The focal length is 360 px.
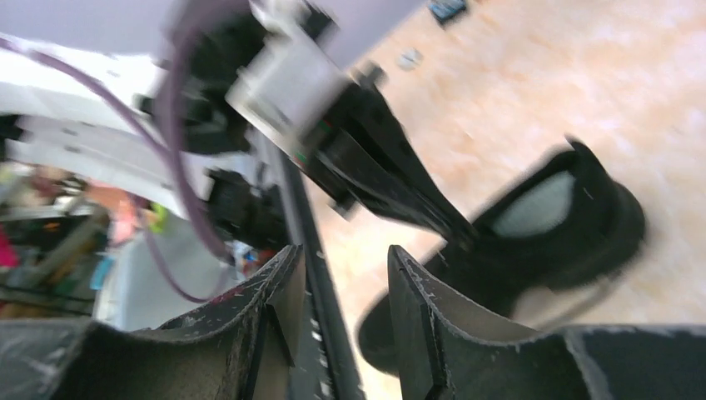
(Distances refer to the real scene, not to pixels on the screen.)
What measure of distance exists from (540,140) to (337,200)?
0.266 m

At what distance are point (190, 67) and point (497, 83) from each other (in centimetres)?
38.2

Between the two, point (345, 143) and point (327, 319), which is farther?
point (327, 319)

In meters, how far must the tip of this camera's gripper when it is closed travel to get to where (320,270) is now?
0.373

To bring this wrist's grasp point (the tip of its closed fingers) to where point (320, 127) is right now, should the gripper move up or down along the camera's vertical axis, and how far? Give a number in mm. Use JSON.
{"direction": "up", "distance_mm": 63}

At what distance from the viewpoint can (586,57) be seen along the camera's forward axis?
1.362 ft

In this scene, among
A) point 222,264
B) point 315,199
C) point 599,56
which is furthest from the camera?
point 222,264

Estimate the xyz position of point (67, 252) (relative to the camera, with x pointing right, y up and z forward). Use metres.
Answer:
(-2.151, -0.372, 2.673)

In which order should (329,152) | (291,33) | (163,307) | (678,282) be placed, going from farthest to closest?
(163,307) > (678,282) > (329,152) > (291,33)

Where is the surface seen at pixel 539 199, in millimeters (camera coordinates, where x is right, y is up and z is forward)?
(151, 2, 290)

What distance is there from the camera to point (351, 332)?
0.436 meters

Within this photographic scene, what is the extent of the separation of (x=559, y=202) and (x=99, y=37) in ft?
2.343

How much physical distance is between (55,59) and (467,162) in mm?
422

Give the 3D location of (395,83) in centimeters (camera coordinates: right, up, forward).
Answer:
(6.9, 19.5, 59.2)

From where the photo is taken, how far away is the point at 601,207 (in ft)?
0.838

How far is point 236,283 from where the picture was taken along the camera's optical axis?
0.592 metres

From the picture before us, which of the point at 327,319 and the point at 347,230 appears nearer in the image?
the point at 327,319

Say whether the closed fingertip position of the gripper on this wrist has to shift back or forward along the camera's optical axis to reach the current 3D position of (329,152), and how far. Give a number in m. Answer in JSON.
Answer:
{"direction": "forward", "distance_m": 0.057}

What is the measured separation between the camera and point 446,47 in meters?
0.558

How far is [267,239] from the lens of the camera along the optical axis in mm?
561

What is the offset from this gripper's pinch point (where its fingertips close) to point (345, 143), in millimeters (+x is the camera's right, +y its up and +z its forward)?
(0, 54, 58)

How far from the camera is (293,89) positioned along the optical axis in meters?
0.165

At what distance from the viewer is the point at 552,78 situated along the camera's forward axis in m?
0.429

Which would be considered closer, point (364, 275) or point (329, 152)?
point (329, 152)

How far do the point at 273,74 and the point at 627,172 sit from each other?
0.349m

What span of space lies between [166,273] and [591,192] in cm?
74.2

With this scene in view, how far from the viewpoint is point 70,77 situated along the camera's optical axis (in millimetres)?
287
